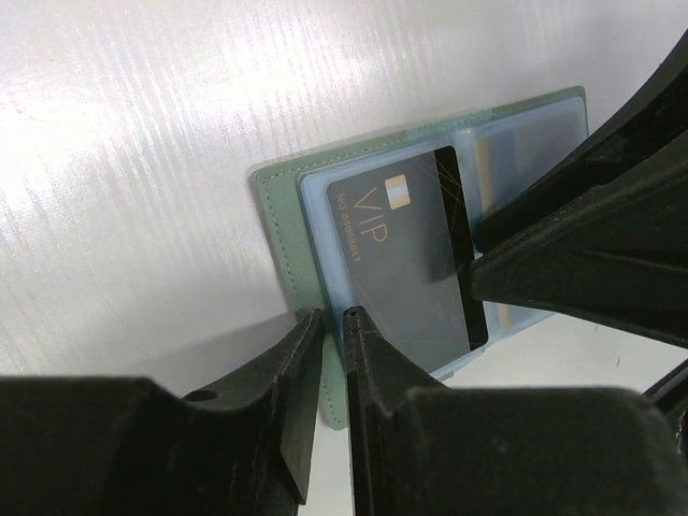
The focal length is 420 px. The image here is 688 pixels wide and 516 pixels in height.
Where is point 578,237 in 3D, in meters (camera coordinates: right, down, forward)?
(0.071, -0.008, 0.127)

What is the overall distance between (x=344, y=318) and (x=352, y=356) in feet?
0.149

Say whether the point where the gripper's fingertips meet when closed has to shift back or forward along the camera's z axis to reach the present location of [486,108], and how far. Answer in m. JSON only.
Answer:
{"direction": "forward", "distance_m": 0.024}

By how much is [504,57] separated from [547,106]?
28 millimetres

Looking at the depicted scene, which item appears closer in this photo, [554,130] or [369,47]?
[369,47]

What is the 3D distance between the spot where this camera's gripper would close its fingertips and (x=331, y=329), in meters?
0.009

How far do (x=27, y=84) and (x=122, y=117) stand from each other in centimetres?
2.2

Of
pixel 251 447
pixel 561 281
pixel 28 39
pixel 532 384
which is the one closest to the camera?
pixel 251 447

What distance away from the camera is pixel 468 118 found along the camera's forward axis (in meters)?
0.165

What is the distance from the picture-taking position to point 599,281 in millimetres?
133

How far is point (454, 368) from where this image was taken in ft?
0.582

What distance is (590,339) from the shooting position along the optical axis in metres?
0.233

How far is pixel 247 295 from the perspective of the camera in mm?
143

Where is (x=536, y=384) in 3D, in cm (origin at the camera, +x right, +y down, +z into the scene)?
(9.9, 6.3, 21.8)

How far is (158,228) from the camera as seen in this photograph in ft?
0.419

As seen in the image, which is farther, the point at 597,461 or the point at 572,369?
the point at 572,369

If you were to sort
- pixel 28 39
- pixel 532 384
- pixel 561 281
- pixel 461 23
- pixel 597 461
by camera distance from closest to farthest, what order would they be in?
pixel 597 461, pixel 28 39, pixel 561 281, pixel 461 23, pixel 532 384

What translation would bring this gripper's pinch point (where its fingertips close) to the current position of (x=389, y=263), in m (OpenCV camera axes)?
(0.022, -0.018, 0.006)

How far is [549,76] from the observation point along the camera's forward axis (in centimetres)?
18.6

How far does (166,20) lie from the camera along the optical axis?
0.393ft

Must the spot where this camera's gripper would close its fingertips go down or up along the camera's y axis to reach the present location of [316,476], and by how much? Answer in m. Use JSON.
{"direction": "down", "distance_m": 0.066}

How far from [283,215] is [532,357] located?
0.150 metres

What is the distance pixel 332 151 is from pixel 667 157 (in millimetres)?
97

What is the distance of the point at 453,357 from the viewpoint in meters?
0.176

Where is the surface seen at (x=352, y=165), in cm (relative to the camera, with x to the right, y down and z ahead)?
(0.2, -3.3, 14.3)

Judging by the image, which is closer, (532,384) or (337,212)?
(337,212)

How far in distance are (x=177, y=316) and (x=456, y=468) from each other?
12.2 cm
